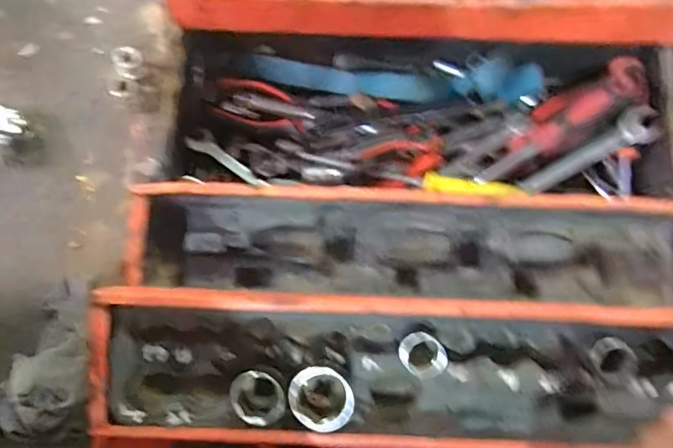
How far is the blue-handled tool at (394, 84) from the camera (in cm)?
52.0
